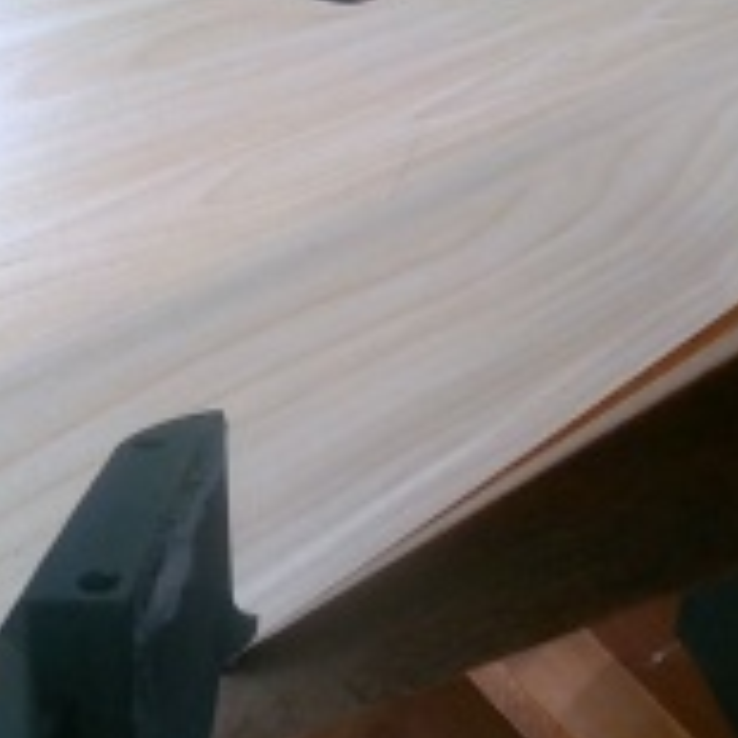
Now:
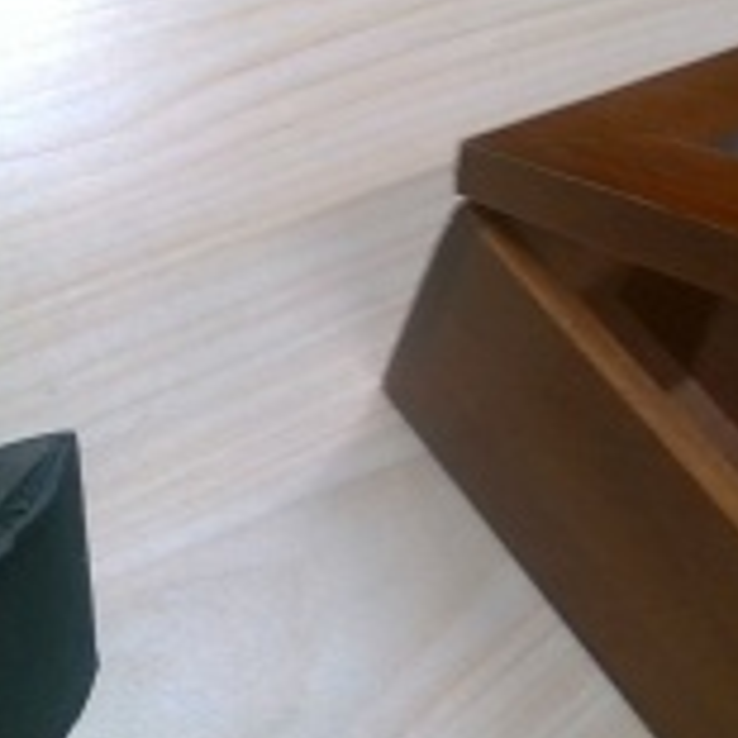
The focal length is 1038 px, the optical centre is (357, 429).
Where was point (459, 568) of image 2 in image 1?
out of view
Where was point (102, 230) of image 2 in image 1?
out of view
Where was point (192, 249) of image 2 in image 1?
out of view
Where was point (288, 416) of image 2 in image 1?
out of view
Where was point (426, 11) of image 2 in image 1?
[181, 375]
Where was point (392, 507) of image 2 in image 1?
out of view
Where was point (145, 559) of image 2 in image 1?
out of view
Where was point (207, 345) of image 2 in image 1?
out of view
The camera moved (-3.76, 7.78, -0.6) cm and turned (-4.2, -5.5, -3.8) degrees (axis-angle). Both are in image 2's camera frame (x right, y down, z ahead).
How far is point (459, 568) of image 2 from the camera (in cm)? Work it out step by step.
Match in image 1: out of view, so can't triangulate
Depth by eye ≈ 19.3 cm
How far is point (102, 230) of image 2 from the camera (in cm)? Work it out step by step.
Match in image 1: out of view, so can't triangulate
Depth by eye ≈ 21.7 cm
